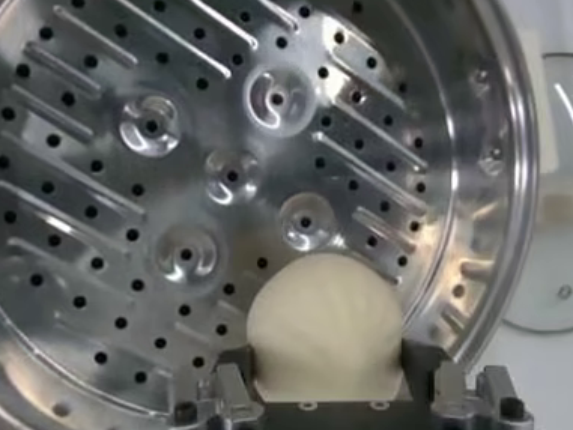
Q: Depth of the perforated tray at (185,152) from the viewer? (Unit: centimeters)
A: ~28.2 centimeters
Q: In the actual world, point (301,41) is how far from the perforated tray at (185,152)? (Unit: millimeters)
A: ~94 millimeters
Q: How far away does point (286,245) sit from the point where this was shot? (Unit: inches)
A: ~11.6 inches
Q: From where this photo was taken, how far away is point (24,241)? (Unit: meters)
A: ~0.268 meters
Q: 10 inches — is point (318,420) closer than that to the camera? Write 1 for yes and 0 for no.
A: 1
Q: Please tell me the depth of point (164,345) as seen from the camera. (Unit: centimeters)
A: ~29.1 centimeters
